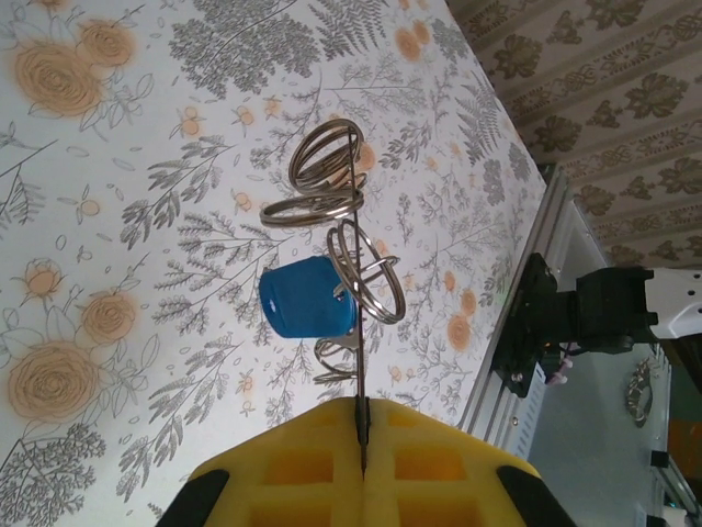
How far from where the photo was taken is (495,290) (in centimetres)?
52.3

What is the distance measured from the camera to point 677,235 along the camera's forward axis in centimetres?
71.2

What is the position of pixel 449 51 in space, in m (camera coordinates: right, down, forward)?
(0.122, -0.275, 0.549)

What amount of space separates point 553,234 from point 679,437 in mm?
854

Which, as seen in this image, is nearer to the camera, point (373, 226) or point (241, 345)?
point (241, 345)

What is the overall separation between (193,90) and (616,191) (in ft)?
2.239

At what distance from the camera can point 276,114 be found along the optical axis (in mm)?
350

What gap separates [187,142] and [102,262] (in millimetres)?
101

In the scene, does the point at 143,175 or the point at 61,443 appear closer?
the point at 61,443

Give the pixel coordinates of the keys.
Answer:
(307, 299)

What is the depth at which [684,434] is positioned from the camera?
3.653ft

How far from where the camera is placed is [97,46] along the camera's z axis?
0.874 ft

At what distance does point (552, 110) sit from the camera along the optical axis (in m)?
0.665

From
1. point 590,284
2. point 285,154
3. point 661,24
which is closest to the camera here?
point 285,154

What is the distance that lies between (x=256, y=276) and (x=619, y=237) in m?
0.715

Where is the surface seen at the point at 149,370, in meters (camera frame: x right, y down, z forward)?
(-0.123, 0.064, 0.255)

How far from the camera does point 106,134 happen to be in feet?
0.858

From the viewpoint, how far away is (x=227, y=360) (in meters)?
0.288
